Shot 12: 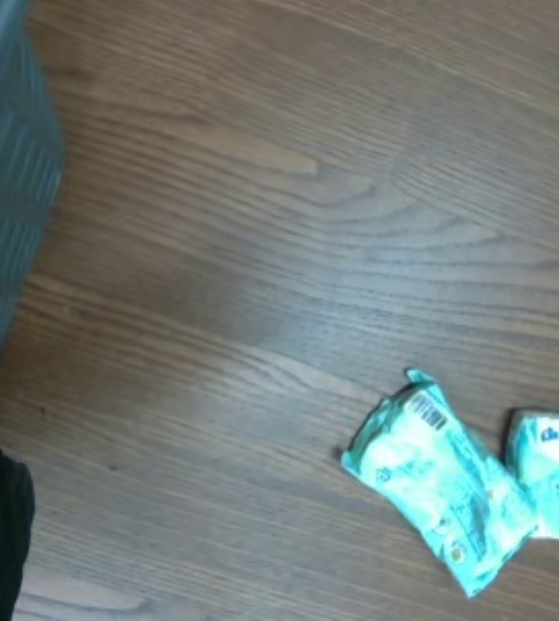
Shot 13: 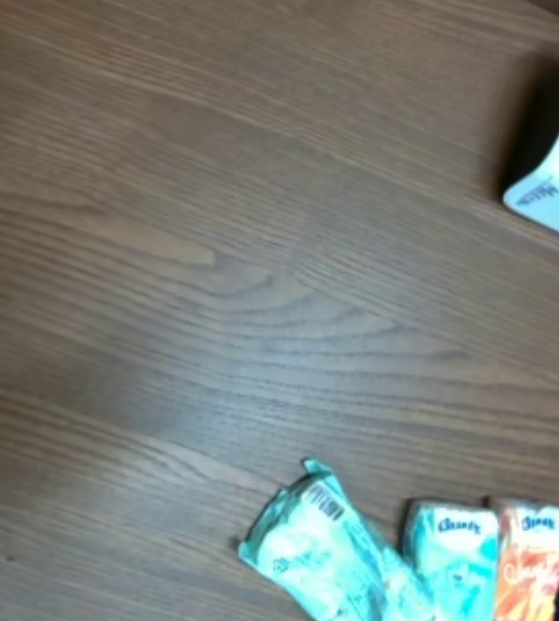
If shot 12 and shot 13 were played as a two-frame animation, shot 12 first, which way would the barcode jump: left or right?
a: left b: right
a
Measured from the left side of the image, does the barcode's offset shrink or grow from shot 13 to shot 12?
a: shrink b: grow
b
